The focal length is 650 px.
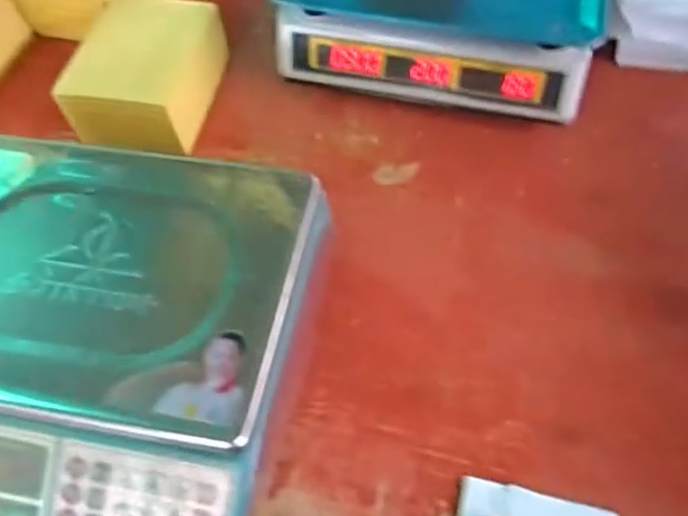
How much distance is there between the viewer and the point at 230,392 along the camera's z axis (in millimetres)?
418

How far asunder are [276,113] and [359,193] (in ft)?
0.47

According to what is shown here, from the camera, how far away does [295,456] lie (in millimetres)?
497

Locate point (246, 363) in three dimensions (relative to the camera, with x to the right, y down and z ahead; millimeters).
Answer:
(-64, 70, 431)

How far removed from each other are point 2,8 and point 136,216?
1.394 ft

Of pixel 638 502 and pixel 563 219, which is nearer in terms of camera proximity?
pixel 638 502

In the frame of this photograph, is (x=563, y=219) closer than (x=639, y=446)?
No

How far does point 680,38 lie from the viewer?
709 mm

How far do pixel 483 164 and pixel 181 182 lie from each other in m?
0.31

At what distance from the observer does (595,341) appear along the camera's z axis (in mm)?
540

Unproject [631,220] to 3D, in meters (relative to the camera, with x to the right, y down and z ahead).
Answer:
(0.266, -0.034, 0.598)

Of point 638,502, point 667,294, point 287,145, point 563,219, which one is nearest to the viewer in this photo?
point 638,502

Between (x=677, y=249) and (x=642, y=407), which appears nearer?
(x=642, y=407)

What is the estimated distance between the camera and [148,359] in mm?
443

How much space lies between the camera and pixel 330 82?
2.305 feet

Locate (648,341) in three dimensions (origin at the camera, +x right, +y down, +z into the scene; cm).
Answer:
(25.5, 7.0, 53.9)

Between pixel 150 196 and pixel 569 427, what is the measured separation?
1.230 feet

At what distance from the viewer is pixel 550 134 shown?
0.68 m

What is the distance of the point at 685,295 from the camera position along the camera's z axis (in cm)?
55.1

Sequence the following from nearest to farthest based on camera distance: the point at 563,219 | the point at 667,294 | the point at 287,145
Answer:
the point at 667,294, the point at 563,219, the point at 287,145

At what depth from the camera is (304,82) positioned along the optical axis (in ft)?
2.36

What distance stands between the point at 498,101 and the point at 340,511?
42.6cm

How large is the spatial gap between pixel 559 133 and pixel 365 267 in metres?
0.26
